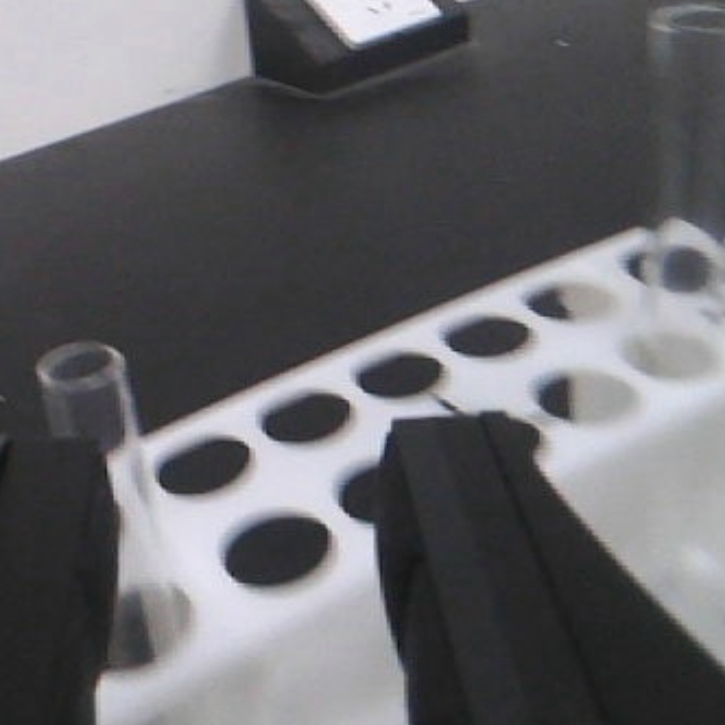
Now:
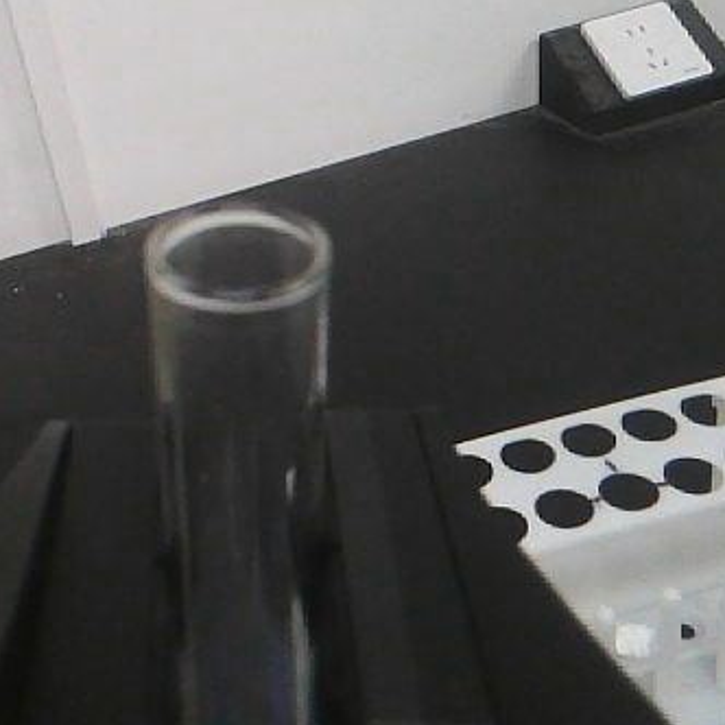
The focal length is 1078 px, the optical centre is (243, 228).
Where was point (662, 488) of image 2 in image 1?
[543, 424]
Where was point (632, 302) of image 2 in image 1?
[401, 251]
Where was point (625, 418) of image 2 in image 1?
[446, 334]
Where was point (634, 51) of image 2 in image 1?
out of view
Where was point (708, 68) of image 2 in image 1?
[434, 11]
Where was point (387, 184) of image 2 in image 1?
[77, 169]
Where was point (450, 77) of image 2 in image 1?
[144, 41]
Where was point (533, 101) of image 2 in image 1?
[247, 70]
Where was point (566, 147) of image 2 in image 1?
[290, 108]
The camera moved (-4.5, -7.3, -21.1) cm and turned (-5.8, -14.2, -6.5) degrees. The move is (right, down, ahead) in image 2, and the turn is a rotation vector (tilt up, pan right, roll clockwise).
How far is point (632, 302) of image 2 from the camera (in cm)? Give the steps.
Same point in image 1: (401, 251)
Lens distortion: small
With the camera's turn undone = (401, 251) rotated by (5.8, 14.2, 6.5) degrees = (693, 174)
Parallax in y = 174 - 302 = -128 px
Pixels from centre = 174 - 228 = -54 px
Depth = (focal length · move down - pixels from centre · move ahead) / parallax = (1078 · (-7.3) - (-54) · (-21.1)) / (-128) = (-7869.4 - 1139.4) / (-128) = -9008.8 / (-128) = 70.4 cm
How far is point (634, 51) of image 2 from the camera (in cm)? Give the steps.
Same point in image 1: out of view, so can't triangulate
Depth ≈ 93.3 cm
